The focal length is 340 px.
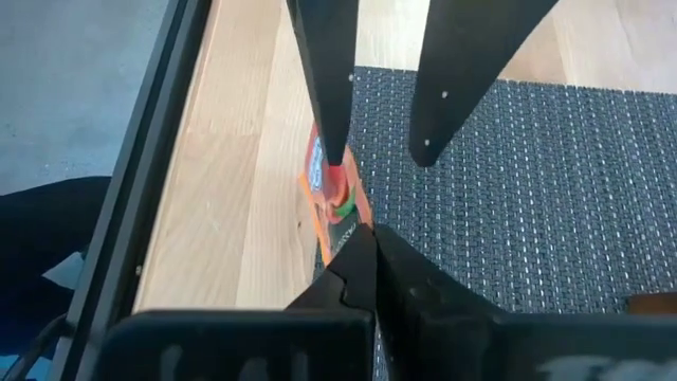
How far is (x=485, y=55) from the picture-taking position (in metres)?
0.087

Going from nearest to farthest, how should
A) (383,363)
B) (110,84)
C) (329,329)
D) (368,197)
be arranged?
(329,329)
(383,363)
(368,197)
(110,84)

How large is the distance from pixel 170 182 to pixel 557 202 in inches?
8.18

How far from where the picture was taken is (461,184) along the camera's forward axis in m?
0.185

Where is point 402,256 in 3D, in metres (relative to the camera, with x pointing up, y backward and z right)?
(-0.015, -0.081, 0.015)

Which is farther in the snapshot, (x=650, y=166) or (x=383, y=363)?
(x=650, y=166)

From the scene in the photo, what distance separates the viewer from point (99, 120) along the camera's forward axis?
1.051m

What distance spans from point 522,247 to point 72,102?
4.374ft

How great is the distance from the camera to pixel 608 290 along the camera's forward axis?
0.166 metres

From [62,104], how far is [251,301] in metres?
1.274

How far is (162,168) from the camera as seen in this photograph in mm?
188

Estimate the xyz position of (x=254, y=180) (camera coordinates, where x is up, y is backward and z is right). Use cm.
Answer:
(0.6, -18.4, -4.4)

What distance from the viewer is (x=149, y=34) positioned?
3.902 ft

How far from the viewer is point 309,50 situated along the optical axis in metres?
0.083

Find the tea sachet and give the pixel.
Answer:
(330, 196)

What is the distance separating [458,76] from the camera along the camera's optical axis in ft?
0.296

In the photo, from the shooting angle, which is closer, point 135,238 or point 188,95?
point 135,238

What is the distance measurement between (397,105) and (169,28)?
156 millimetres
